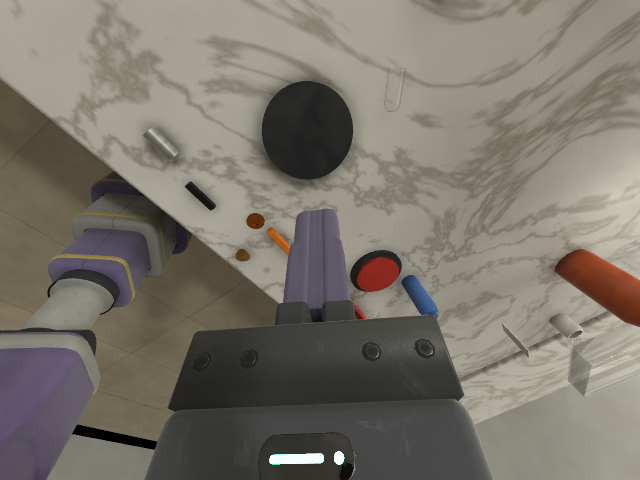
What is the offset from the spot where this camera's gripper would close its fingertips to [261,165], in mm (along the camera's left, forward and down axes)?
(103, 315, -124)

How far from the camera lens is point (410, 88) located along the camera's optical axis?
1.369 ft

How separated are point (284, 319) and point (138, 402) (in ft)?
10.355

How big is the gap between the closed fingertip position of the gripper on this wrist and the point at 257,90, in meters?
0.346

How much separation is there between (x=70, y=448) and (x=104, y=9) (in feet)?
12.118

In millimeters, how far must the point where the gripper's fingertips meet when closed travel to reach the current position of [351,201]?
400

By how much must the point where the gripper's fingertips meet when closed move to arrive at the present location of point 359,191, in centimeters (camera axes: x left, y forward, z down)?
(-8.2, 37.9, -9.0)

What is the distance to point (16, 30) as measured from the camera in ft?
0.994

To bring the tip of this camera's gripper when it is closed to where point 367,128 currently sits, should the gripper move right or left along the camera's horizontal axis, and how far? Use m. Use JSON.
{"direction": "right", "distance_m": 0.085}

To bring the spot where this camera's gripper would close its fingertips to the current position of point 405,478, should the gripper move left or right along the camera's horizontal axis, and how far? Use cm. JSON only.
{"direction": "right", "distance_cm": 1.6}

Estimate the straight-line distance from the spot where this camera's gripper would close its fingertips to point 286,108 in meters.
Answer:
0.317

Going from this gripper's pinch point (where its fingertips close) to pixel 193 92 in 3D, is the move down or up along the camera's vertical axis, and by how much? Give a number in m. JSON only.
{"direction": "up", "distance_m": 0.208}

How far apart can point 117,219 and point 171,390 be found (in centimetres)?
233.1

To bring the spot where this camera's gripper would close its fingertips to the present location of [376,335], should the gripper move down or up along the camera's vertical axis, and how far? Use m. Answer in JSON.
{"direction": "down", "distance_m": 0.034}

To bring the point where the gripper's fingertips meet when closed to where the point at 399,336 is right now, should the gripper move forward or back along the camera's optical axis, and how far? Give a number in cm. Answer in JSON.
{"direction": "back", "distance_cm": 6.6}

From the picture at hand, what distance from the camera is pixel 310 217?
0.393 feet

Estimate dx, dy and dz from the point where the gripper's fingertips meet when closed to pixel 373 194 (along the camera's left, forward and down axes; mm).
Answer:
(-112, 388, -85)

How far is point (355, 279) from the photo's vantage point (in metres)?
0.638

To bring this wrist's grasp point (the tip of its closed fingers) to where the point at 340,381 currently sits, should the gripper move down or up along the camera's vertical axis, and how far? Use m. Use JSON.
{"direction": "down", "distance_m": 0.043}

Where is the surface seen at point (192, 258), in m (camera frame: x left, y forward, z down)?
(0.789, 1.542, 0.114)
